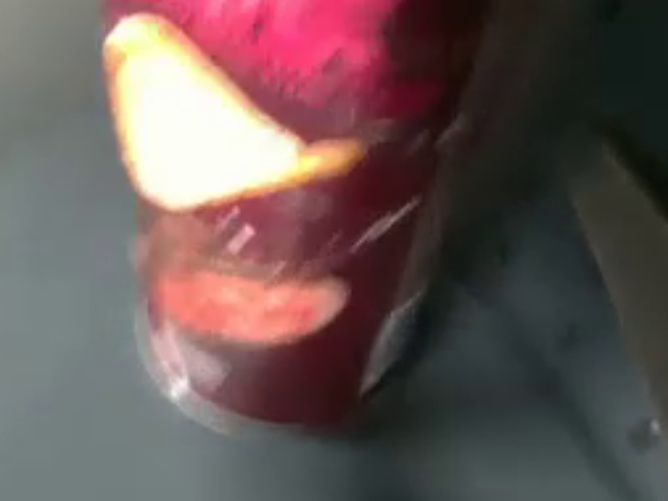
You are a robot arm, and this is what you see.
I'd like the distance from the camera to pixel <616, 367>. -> ~21.3 cm
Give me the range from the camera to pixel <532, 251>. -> ~22.3 cm
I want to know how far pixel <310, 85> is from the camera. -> ~12.5 cm
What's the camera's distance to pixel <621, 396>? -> ~21.4 cm
